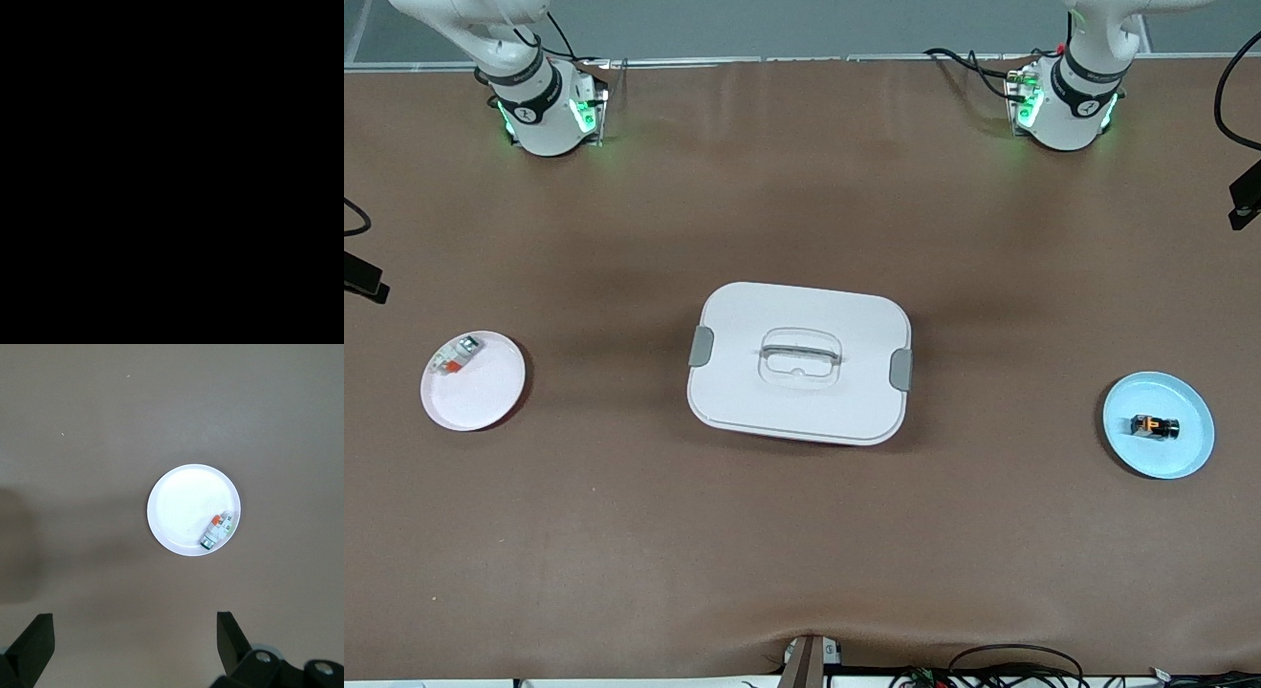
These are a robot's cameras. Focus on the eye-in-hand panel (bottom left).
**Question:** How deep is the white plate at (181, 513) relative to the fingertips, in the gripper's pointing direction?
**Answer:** 0.406 metres in the pointing direction.

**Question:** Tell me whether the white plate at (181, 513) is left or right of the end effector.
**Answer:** Pretty sure it's right.

